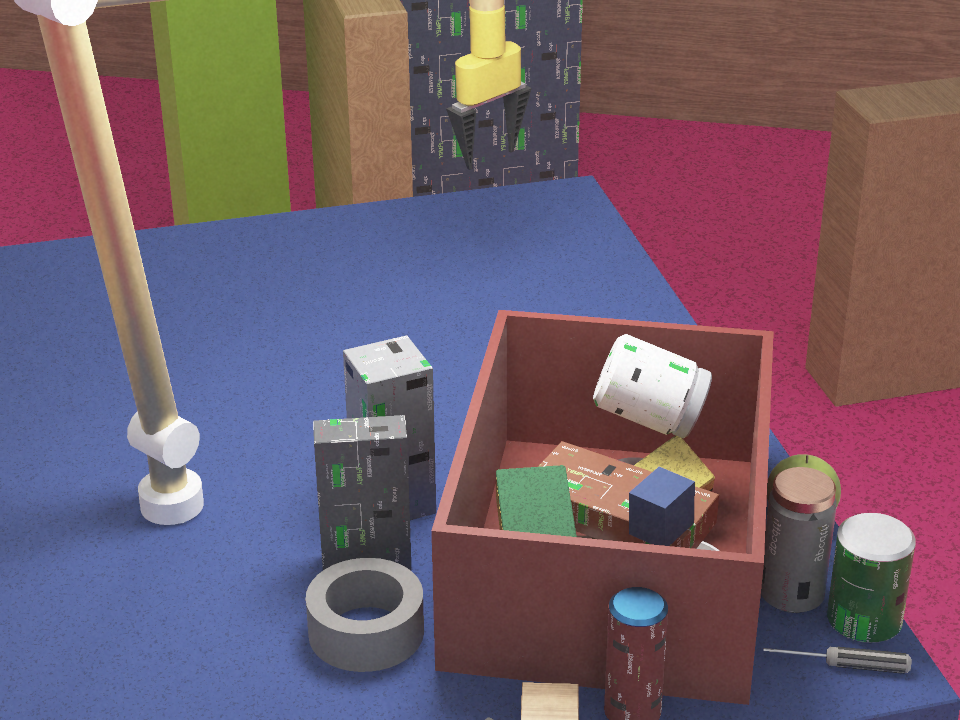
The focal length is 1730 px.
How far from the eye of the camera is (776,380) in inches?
140.72

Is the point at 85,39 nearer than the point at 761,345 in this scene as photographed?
Yes

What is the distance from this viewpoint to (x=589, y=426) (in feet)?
6.44

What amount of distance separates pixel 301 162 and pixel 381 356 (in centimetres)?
272.8

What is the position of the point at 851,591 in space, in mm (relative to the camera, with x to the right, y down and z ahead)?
(358, 223, 1672)

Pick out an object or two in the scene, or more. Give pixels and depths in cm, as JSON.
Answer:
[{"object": "jar", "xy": [652, 387], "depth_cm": 177.3}]

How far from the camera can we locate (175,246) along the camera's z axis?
2.40 meters

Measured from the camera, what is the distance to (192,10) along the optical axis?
10.228ft

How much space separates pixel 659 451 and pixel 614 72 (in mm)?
2946

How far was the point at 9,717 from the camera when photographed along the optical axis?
63.80 inches

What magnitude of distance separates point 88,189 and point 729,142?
3.11m

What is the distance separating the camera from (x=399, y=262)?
2355 mm

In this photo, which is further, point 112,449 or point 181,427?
point 112,449

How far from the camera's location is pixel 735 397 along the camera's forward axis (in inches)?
75.23

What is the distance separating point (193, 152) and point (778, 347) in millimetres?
1298

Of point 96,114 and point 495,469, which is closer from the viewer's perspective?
point 96,114

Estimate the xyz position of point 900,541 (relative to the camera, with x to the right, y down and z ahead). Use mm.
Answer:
(402, 174, 1659)

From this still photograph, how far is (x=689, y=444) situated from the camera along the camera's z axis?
76.92 inches
